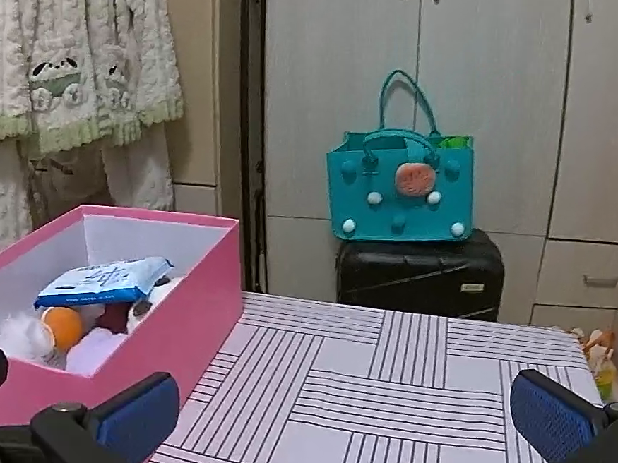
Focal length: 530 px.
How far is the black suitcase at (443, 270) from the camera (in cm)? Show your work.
True size ≈ 35.6 cm
Edge pixels: (335, 260), (504, 277)
Size in the image = √((504 − 335)² + (277 − 260)²) = 170 px
Distance = focal length × true size / size in the image = 530 × 35.6 / 170 = 111.0 cm
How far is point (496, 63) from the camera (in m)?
1.095
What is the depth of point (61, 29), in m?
0.898
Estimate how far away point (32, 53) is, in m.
0.858
